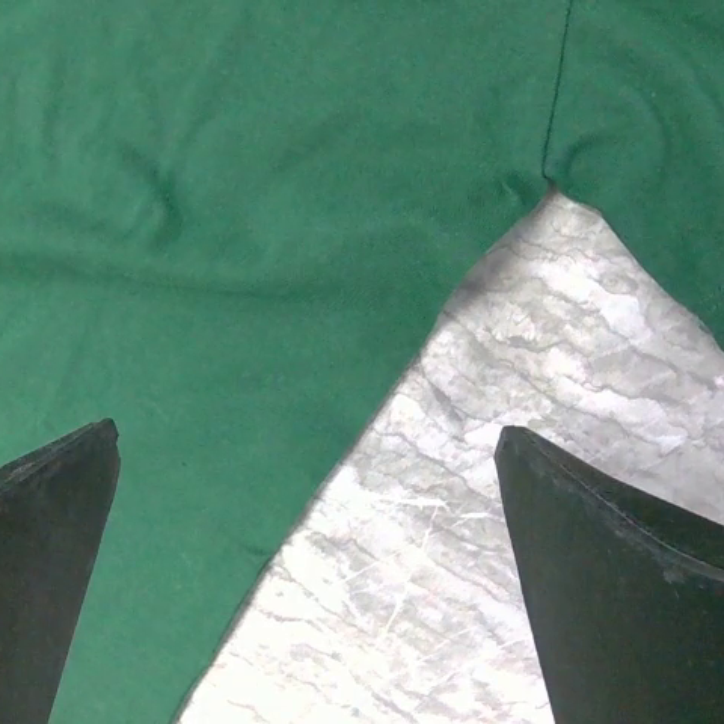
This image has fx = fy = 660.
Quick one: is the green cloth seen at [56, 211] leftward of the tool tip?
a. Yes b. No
a

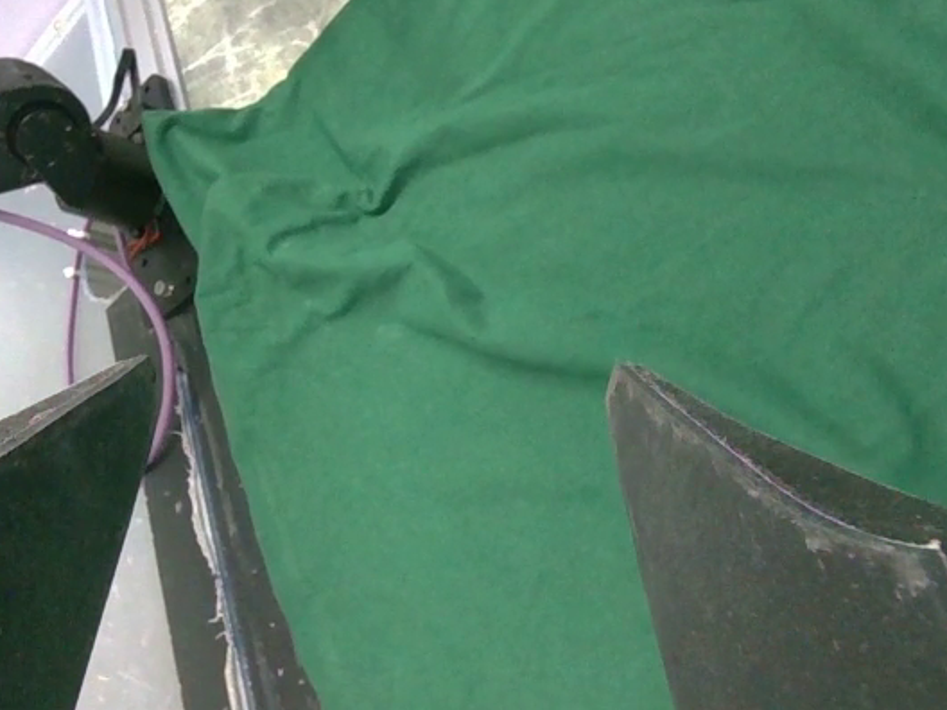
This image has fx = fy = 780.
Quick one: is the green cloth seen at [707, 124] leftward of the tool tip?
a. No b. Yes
a

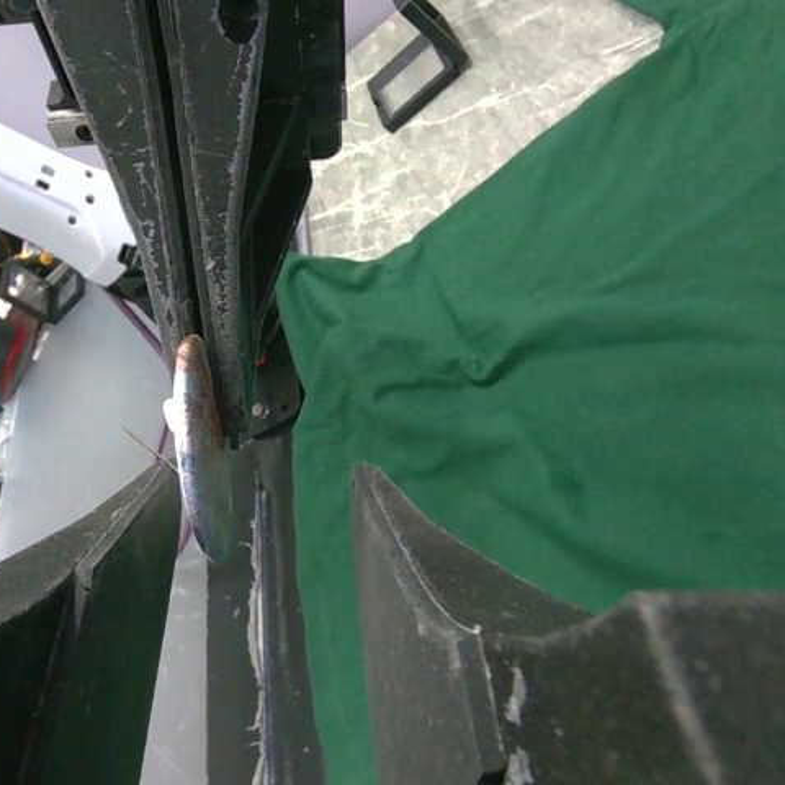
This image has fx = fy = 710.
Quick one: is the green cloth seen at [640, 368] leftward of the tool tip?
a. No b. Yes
a

